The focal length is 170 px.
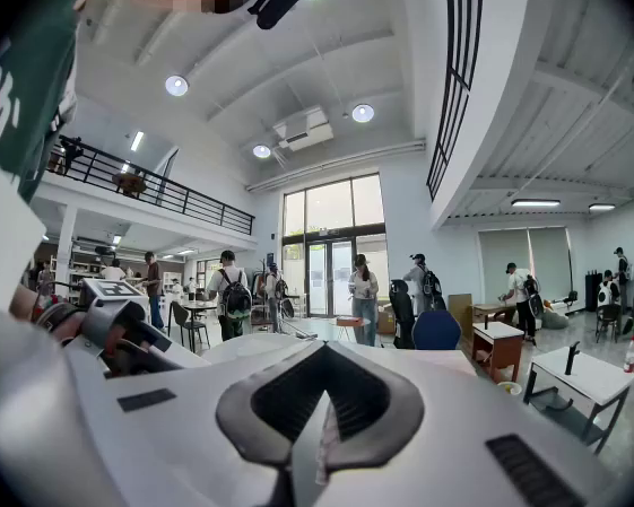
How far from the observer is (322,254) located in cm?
509.7

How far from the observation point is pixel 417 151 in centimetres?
392.5

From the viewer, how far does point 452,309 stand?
3060 mm

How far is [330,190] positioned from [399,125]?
9.672ft

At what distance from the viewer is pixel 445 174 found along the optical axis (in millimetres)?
2140

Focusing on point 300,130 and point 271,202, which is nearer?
point 300,130

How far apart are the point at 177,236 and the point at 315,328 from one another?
484.8 centimetres

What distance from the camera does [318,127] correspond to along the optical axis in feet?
12.529

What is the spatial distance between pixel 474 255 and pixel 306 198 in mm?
5113

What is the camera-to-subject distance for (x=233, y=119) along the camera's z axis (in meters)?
4.086

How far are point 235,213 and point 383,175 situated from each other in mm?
4861

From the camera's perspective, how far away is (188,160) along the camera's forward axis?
12.869ft

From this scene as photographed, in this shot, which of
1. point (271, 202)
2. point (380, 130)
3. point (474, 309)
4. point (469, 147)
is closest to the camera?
point (469, 147)

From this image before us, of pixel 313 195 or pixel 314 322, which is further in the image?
pixel 313 195

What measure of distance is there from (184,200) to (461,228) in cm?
701.9

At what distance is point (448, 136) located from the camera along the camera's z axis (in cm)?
197.9

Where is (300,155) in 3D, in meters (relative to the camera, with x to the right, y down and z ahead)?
(-0.616, -3.387, 5.407)

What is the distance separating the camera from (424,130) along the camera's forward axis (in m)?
3.252

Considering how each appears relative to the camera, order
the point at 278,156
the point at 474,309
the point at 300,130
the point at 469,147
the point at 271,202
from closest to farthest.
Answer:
the point at 469,147
the point at 474,309
the point at 300,130
the point at 278,156
the point at 271,202

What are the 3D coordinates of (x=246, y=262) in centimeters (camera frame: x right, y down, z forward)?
(-251.5, 32.0, 590.5)

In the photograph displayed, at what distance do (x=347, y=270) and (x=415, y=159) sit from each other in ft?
12.204

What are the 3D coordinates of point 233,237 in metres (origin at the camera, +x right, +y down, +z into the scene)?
(-2.606, -0.494, 5.045)
